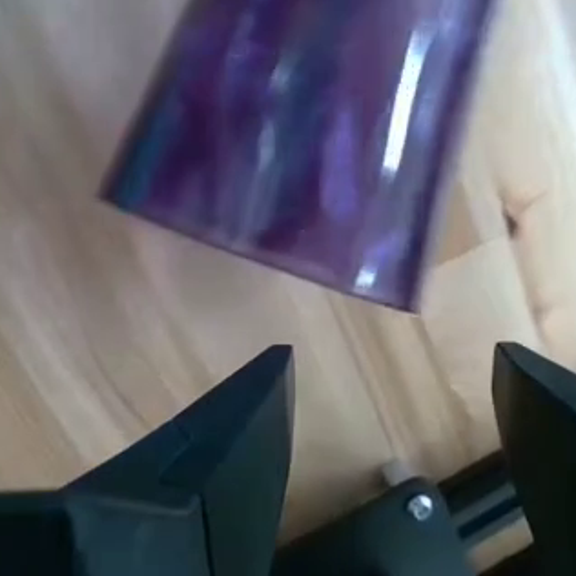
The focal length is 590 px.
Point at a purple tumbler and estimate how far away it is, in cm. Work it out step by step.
Location: (336, 20)
Endpoints: (169, 48), (458, 124)
Span in pixels = sqrt((458 - 169)^2 + (124 - 48)^2) = 299 px
Actual span ≈ 10.2 cm
Distance = focal length * actual span / span in pixels = 590 * 10.2 / 299 = 20.1 cm
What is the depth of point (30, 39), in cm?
17.4
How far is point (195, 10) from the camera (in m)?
0.184
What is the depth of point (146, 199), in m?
0.186
